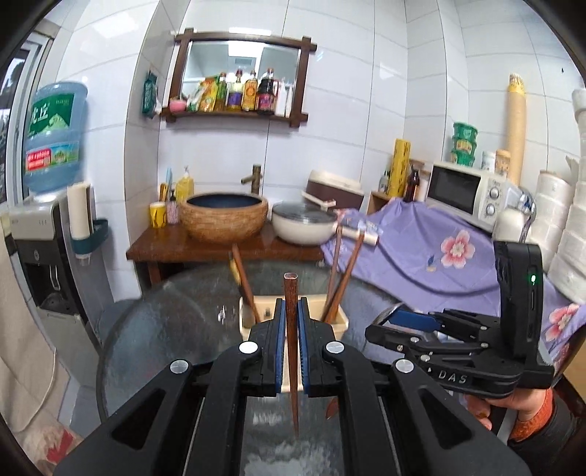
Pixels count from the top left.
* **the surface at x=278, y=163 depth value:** 116.4 cm
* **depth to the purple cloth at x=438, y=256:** 80.3 cm
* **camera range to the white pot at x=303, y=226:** 85.3 cm
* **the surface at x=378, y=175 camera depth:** 134.0 cm
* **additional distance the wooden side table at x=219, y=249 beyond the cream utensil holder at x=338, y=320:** 50.1 cm
